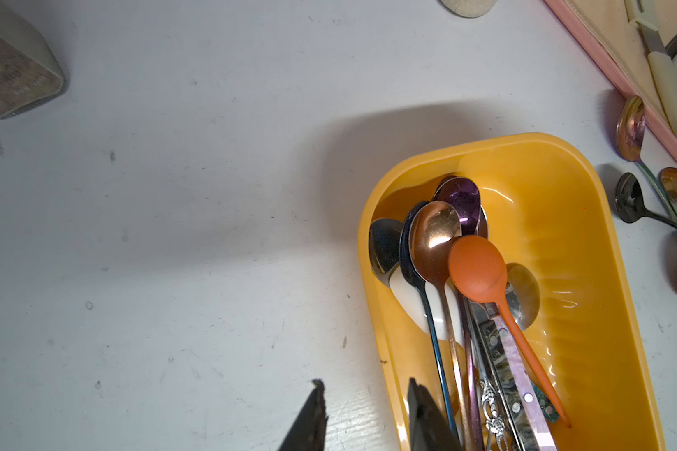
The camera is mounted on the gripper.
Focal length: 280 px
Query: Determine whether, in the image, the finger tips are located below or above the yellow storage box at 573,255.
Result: below
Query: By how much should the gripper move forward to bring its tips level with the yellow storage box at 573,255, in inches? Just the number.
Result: 4.4
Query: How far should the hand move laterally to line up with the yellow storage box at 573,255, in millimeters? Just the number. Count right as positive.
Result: 150
